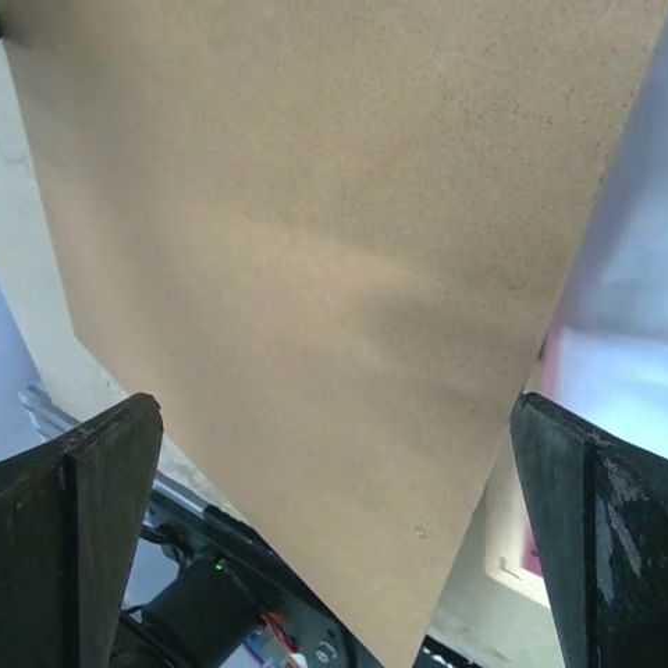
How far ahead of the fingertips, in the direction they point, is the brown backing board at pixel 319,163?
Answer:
7.1 centimetres
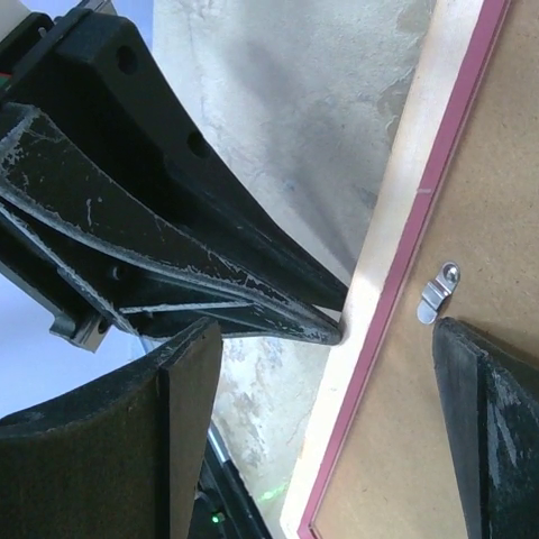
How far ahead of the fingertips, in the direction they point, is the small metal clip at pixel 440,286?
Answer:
1.1 centimetres
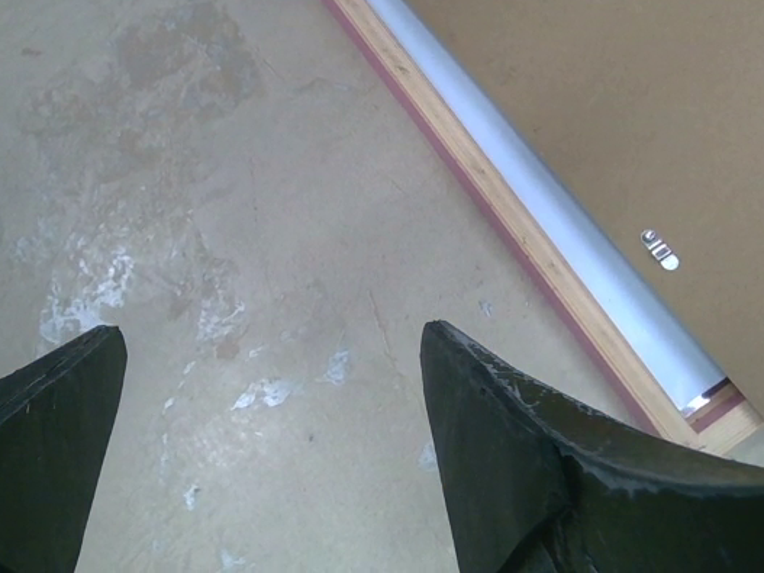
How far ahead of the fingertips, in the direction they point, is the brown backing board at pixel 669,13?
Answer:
21.0 centimetres
